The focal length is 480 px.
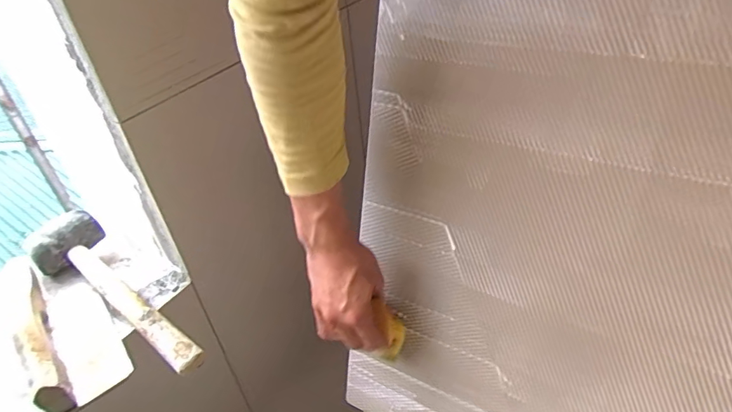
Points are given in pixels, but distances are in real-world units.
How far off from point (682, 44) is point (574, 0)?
8.5cm

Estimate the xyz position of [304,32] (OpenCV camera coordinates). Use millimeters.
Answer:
(-47, -134, 371)

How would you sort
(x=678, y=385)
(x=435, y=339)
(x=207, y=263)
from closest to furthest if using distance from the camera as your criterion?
(x=678, y=385), (x=435, y=339), (x=207, y=263)

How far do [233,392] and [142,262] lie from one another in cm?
25.3

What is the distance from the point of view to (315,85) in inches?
15.61

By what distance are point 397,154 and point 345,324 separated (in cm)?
18.5

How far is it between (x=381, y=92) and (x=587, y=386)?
0.356 metres

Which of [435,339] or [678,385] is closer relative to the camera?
[678,385]

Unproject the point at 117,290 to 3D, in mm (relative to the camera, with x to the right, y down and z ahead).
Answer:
(-320, 108, 620)

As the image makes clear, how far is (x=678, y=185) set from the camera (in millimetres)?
376

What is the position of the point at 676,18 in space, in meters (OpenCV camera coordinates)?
(0.225, -0.136, 0.349)

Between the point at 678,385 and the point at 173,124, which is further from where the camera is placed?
the point at 173,124

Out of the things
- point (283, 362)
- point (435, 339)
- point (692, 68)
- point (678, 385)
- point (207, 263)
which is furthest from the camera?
point (283, 362)

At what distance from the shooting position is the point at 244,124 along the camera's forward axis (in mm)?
664

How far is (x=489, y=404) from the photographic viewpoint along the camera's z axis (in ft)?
1.739

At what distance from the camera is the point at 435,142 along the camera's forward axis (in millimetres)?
478

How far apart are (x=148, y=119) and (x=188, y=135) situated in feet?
0.202

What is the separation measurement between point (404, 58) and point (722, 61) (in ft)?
0.843

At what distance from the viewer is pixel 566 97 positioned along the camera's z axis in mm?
401

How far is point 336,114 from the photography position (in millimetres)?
428

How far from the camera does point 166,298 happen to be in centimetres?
64.3

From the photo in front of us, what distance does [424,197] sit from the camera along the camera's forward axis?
1.654 ft

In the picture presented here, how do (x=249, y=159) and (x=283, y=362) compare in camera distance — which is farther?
(x=283, y=362)
